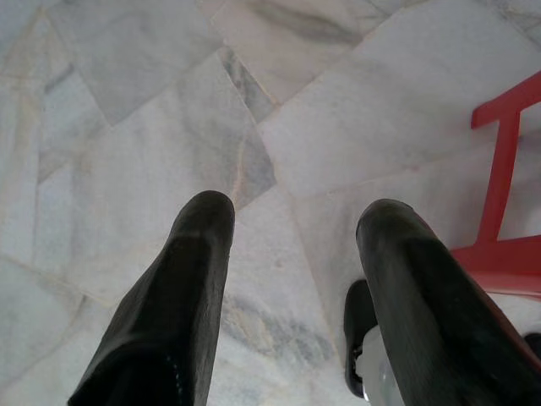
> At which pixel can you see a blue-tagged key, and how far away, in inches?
No blue-tagged key in view, so I can't say.
> Can you tell how far the marble floor at (152, 128) is from the camera?
The depth is 30.3 inches.
> I need to know which is nearer the camera, pixel (75, 239) or pixel (270, 288).
Pixel (270, 288), by the look of it.
